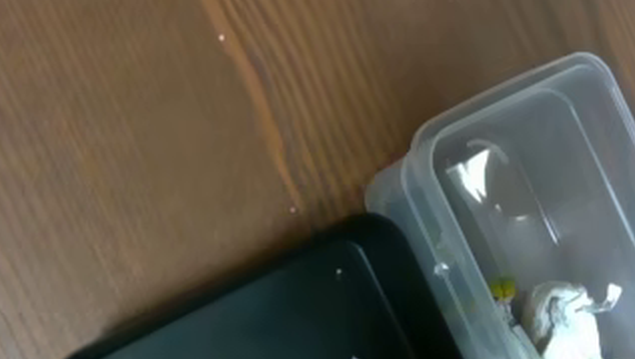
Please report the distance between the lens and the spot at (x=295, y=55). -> 39 cm
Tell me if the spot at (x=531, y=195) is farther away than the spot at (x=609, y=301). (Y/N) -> Y
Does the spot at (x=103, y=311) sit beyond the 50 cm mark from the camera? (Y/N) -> N
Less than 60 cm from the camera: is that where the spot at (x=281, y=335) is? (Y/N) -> Y
